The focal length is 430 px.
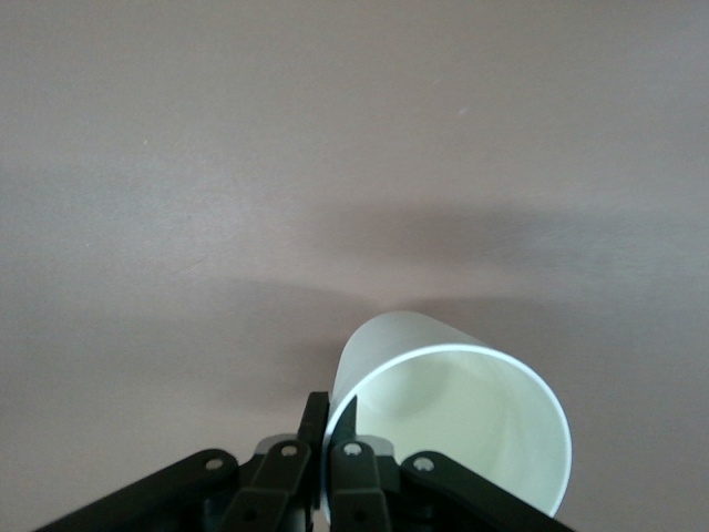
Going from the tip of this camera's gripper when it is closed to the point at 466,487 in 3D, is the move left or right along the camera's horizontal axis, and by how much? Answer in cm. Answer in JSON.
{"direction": "right", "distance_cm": 3.7}

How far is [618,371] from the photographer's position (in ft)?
0.82

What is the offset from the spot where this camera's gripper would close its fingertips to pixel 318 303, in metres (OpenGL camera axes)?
(-0.012, 0.044, -0.082)

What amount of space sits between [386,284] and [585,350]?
0.12m

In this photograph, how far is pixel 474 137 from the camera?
0.24m

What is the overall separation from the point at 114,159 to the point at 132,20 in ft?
0.25

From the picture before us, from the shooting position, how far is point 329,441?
0.425ft

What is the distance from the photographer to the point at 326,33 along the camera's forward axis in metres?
0.23

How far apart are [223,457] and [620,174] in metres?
0.25

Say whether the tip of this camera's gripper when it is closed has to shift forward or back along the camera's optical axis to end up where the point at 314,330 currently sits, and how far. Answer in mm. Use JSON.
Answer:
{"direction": "forward", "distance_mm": 83}

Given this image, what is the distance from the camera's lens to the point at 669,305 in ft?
0.81

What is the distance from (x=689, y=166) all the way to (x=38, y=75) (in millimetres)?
366

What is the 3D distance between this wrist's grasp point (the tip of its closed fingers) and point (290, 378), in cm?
9.1

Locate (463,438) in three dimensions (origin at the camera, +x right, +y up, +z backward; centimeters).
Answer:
(4.6, -7.3, -18.7)

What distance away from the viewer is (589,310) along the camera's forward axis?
0.813ft

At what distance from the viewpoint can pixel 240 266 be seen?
9.60 inches

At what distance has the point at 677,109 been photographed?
238 millimetres

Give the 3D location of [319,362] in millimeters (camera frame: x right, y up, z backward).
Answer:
(-22, -53, -249)

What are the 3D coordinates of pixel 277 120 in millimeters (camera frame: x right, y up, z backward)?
(-44, 83, -237)

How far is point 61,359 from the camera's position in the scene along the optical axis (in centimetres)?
24.8

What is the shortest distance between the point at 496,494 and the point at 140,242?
0.22 m

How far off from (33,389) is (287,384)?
149mm
